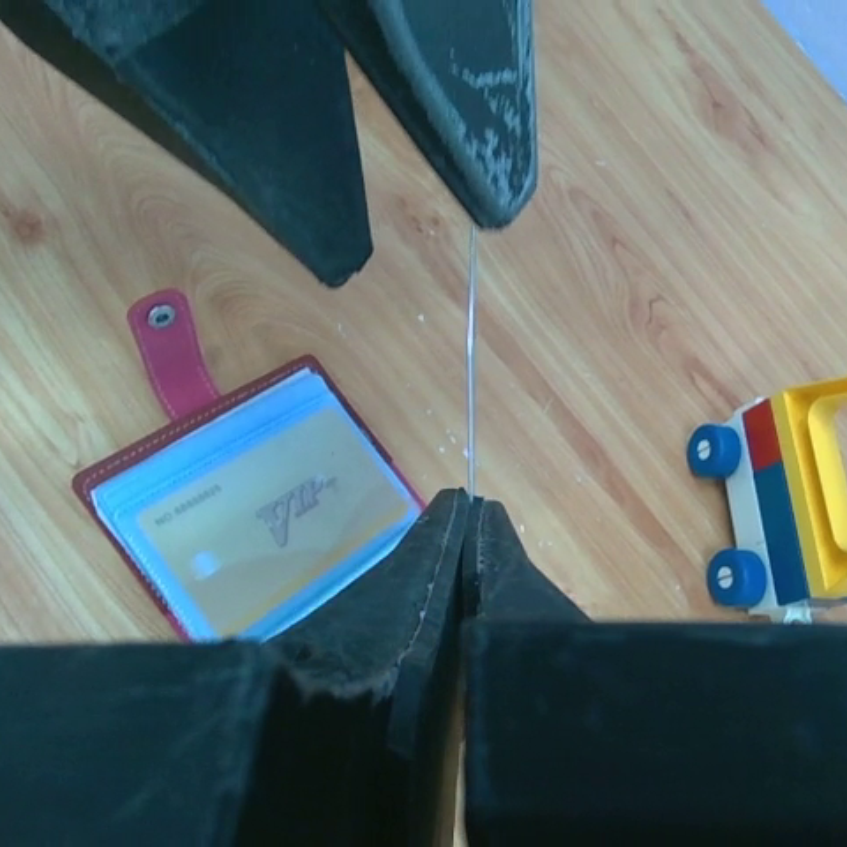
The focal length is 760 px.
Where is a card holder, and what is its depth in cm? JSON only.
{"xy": [254, 503], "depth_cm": 27.6}
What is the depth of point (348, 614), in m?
0.087
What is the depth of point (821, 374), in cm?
46.1
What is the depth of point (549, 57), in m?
0.473
